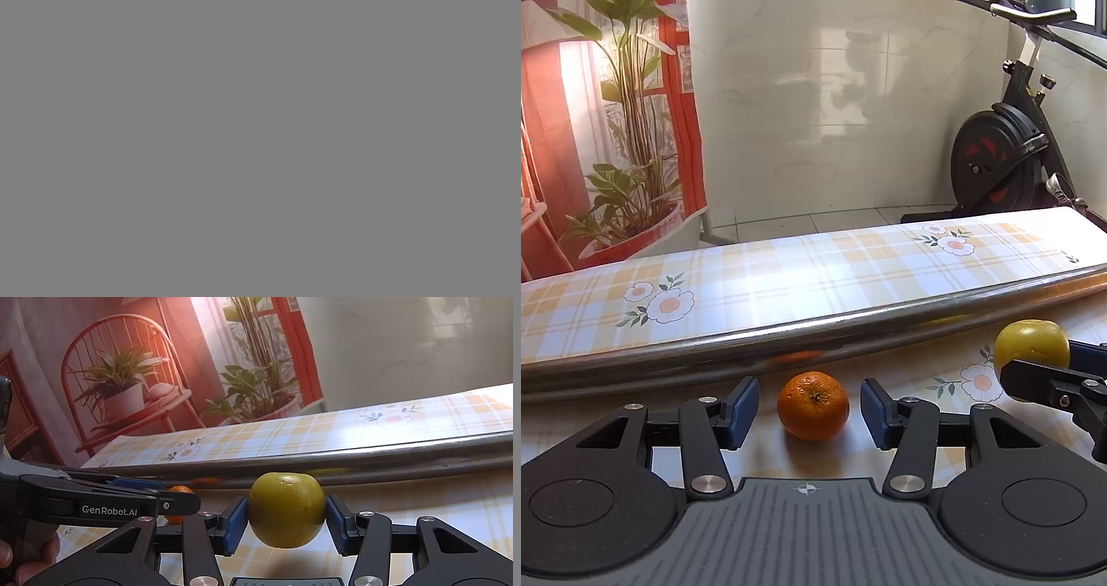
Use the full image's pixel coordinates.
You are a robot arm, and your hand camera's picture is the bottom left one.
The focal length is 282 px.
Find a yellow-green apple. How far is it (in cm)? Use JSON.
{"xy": [286, 510], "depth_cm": 12.6}
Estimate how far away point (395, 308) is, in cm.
105.4
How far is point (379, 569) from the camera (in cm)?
6.4
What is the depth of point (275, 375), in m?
1.027
